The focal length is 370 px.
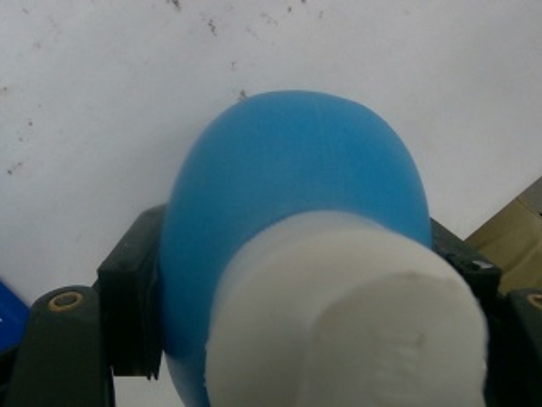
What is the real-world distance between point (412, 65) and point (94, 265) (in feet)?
0.756

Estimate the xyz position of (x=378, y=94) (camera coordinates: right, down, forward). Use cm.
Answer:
(6.5, -6.6, 22.8)

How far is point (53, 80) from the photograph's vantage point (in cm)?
20.1

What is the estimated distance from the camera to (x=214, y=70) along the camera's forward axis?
0.697 feet

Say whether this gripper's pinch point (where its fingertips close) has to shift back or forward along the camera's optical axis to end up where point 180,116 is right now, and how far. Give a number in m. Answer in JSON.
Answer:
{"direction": "forward", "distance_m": 0.100}

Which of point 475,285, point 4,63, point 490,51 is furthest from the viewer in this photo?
point 490,51

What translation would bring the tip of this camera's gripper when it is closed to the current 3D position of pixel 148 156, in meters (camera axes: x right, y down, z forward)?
(-0.075, -0.035, 0.101)

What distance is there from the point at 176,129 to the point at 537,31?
0.227 meters

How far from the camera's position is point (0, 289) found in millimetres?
209

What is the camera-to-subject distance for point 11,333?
0.641ft

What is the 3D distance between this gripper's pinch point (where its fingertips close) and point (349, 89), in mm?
143

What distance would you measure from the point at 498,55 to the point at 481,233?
0.216 metres

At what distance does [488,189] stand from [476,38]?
94mm

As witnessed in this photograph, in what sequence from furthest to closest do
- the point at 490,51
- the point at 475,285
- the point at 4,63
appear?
the point at 490,51 > the point at 4,63 > the point at 475,285

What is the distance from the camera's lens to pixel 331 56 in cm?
22.1

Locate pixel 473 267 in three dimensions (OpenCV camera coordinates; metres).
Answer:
(0.043, 0.014, 0.081)

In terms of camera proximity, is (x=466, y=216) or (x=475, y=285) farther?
(x=466, y=216)

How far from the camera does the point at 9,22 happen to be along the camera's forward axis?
19.3cm

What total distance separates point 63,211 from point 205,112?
105 mm

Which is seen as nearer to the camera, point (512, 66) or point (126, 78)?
point (126, 78)

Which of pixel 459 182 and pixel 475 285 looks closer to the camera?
pixel 475 285

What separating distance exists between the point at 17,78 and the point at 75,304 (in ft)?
0.624

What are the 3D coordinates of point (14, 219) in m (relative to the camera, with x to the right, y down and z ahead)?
(-0.155, 0.010, 0.210)

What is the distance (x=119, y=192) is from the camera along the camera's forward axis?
0.709ft

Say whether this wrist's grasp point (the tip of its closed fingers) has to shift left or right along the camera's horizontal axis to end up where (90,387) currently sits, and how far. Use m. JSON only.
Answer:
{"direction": "left", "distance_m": 0.028}

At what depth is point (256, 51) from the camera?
0.702 ft

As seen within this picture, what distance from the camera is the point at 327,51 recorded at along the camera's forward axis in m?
0.220
